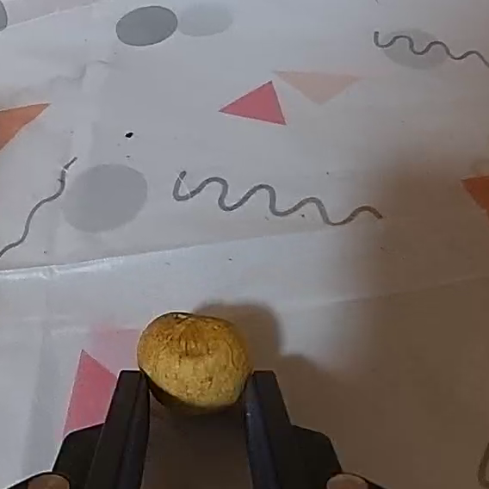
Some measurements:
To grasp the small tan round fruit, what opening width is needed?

Roughly 2.7 centimetres.

